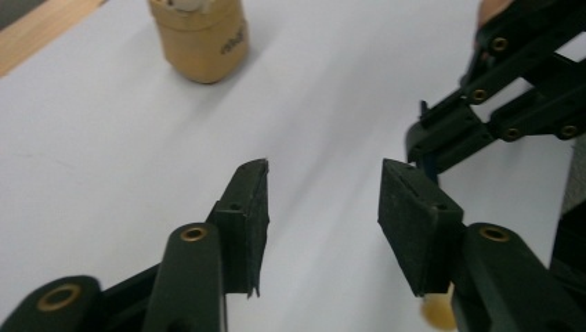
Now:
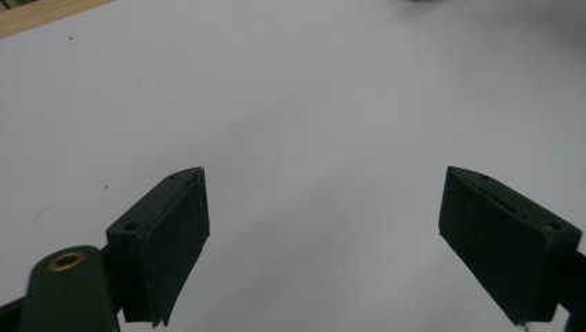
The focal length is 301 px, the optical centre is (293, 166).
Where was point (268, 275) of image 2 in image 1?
out of view
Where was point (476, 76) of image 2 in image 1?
[278, 170]
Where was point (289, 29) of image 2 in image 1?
[85, 169]
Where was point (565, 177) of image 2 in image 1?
[361, 265]
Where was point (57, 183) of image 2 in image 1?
out of view
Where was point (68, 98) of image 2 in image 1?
out of view
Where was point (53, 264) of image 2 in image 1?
on the gripper
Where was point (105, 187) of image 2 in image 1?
out of view
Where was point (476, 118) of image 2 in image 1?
[282, 224]
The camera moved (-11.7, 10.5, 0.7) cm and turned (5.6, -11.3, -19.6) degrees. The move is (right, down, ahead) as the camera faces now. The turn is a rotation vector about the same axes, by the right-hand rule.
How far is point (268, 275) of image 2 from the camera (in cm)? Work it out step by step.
Match in image 1: out of view, so can't triangulate
Depth by eye ≈ 16.3 cm
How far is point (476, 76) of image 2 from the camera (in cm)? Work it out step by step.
Match in image 1: (278, 170)
Lens distortion: small
Corrected for the turn = (278, 170) rotated by (-5.6, 11.3, 19.6) degrees = (331, 204)
Parallax in x = 331 - 476 = -145 px
Pixels from centre = 331 - 293 = 38 px
Depth = (focal length × move right - pixels from centre × move ahead) / parallax = (301 × (-11.7) - 38 × 0.7) / (-145) = (-3521.7 - 26.6) / (-145) = -3548.3 / (-145) = 24.5 cm
